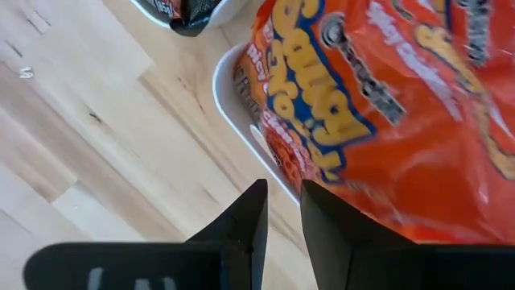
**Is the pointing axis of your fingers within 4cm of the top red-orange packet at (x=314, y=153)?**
yes

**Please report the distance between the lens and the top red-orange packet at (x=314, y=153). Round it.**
11cm

